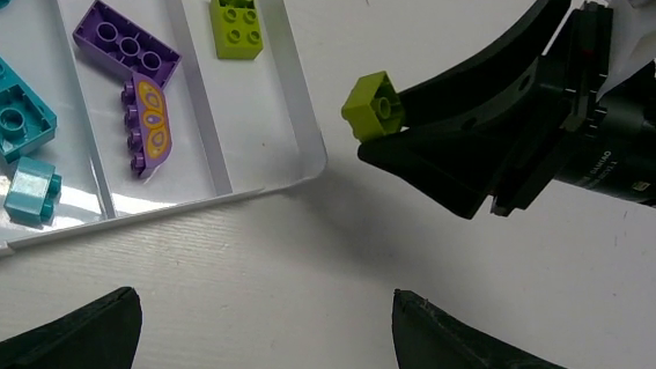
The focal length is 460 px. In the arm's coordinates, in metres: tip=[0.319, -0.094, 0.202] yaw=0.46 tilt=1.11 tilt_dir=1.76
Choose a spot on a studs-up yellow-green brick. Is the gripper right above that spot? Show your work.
Studs-up yellow-green brick: at (236, 27)
Where the gripper would land: (148, 310)
Error right in the image ≈ 0.049 m
Error up in the image ≈ 0.212 m
Image right, in the arm's axes = (cos(yaw), sin(yaw)) = (cos(0.46), sin(0.46)) = (0.896, 0.444)
Image up, in the arm's axes = (-sin(yaw), cos(yaw)) = (-0.444, 0.896)
Move = error right × image right + error up × image up = 0.049 × (0.896, 0.444) + 0.212 × (-0.444, 0.896) = (-0.050, 0.212) m
New position = tip + move = (0.319, -0.094) + (-0.050, 0.212) = (0.269, 0.118) m
Length of the move = √((-0.050)² + 0.212²) = 0.218 m
Lined up (within 0.02 m)? 0.218 ≥ 0.02, so no
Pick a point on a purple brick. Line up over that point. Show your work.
Purple brick: at (120, 48)
Where the gripper would land: (148, 310)
Error right in the image ≈ -0.032 m
Error up in the image ≈ 0.172 m
Image right, in the arm's axes = (cos(yaw), sin(yaw)) = (cos(0.46), sin(0.46)) = (0.896, 0.444)
Image up, in the arm's axes = (-sin(yaw), cos(yaw)) = (-0.444, 0.896)
Move = error right × image right + error up × image up = -0.032 × (0.896, 0.444) + 0.172 × (-0.444, 0.896) = (-0.105, 0.140) m
New position = tip + move = (0.319, -0.094) + (-0.105, 0.140) = (0.214, 0.046) m
Length of the move = √((-0.105)² + 0.140²) = 0.175 m
Already lined up (within 0.02 m)? 0.175 ≥ 0.02, so no
